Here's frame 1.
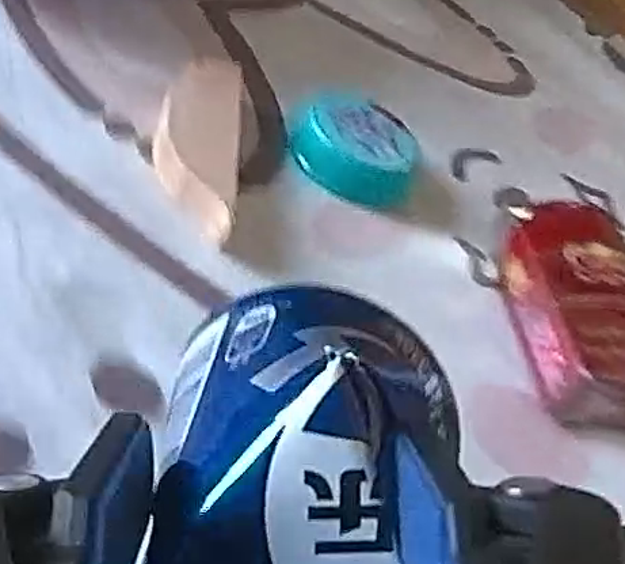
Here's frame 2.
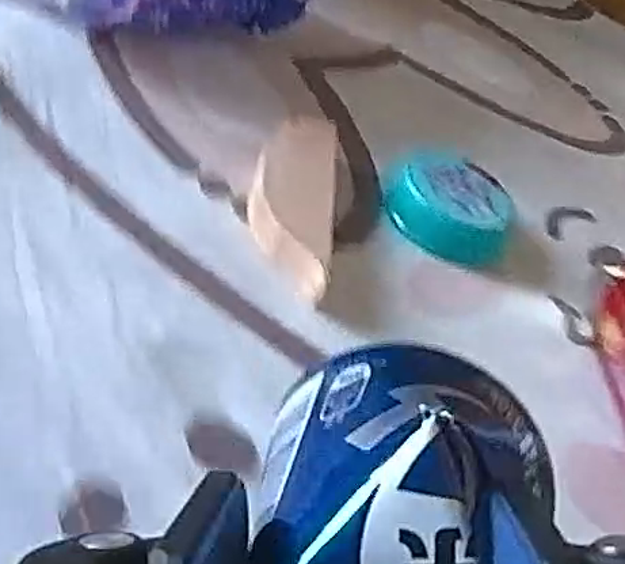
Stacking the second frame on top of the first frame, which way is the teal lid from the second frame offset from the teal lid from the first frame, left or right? right
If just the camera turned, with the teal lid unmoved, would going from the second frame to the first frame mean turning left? no
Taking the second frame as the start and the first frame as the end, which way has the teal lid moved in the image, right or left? left
